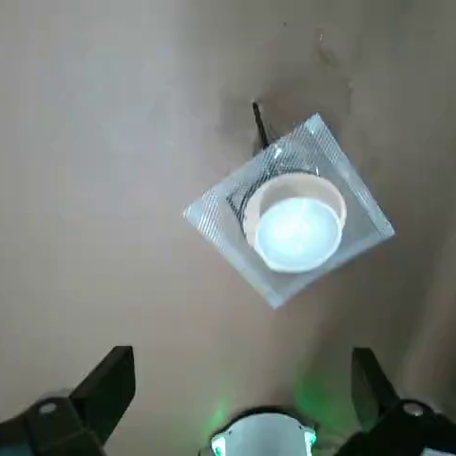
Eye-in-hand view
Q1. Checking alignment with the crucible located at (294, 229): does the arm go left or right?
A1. right

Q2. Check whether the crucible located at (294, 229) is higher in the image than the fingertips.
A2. yes

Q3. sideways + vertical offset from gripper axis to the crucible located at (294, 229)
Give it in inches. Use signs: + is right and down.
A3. 1.1, -1.5

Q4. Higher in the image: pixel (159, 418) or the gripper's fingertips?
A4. the gripper's fingertips

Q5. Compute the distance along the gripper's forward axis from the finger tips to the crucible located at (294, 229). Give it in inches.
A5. 4.6

